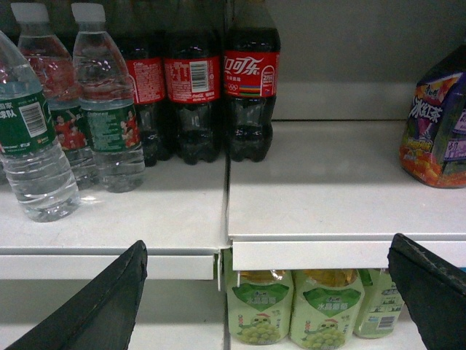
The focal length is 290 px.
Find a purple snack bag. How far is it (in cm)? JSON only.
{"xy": [437, 124], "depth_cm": 35.5}
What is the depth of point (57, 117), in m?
0.348
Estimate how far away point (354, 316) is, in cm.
41.6
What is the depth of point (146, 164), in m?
0.433
